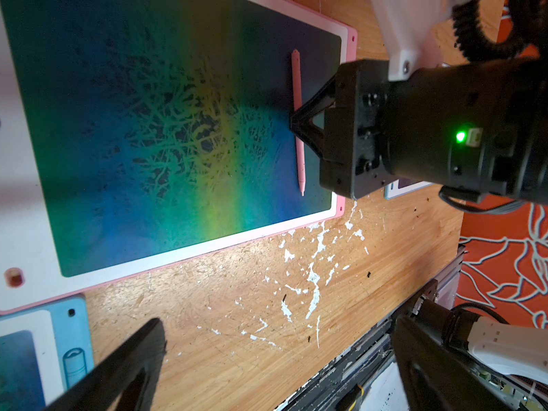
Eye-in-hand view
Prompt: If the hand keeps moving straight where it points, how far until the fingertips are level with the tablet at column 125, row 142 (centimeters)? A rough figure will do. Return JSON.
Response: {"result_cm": 8}

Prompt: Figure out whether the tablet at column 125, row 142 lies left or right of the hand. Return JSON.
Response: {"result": "left"}

